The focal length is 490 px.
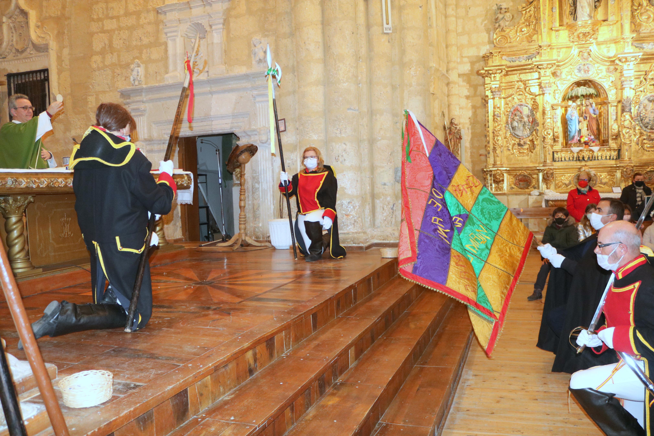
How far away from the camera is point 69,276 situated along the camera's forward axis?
490 cm

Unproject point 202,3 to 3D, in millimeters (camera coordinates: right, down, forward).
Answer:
(-2162, -3720, 8547)

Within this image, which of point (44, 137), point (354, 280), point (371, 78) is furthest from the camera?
point (44, 137)

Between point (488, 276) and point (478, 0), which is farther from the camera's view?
point (478, 0)

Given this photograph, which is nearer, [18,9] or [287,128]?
[287,128]

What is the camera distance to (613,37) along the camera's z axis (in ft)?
36.2

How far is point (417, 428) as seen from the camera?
3.01 m

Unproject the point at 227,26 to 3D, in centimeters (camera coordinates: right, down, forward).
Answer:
(-172, -332, 851)

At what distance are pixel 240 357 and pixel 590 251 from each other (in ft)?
9.83

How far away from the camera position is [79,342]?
3025 millimetres

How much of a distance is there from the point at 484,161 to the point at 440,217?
912 cm

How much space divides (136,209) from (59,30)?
854 cm

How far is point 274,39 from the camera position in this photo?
8250mm

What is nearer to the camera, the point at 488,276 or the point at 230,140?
the point at 488,276

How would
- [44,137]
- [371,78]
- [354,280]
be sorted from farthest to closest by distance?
[44,137] → [371,78] → [354,280]

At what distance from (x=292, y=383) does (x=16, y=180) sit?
315cm

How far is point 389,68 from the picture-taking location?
7797 millimetres

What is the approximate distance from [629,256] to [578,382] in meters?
0.78

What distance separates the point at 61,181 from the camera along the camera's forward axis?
15.3ft

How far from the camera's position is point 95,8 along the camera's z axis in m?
9.40

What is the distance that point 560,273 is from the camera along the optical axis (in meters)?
4.50

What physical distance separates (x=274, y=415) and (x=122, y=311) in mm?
1399

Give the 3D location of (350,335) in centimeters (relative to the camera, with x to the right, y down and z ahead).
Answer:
(18, 90, 374)
